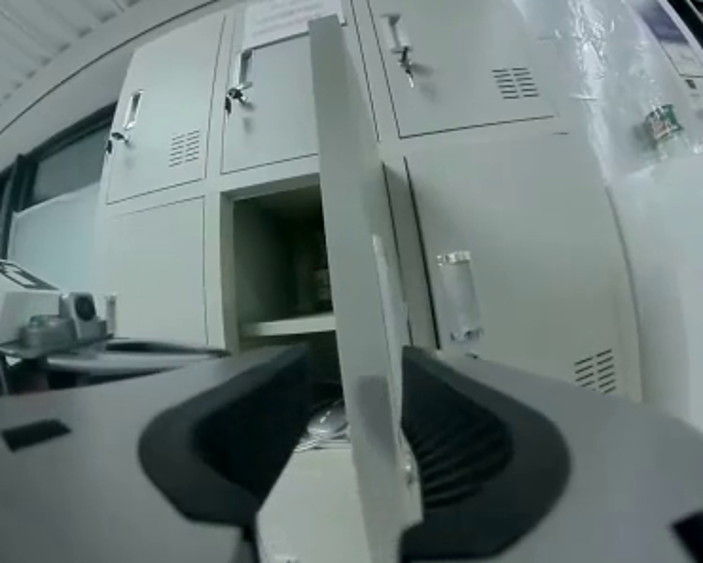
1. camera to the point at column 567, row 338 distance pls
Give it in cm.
33.1
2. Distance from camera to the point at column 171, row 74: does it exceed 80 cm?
no
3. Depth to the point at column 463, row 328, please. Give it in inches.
14.0
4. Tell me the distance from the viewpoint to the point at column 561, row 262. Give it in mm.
333
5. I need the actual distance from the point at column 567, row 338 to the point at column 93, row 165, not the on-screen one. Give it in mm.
2666
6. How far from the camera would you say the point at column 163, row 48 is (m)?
0.466
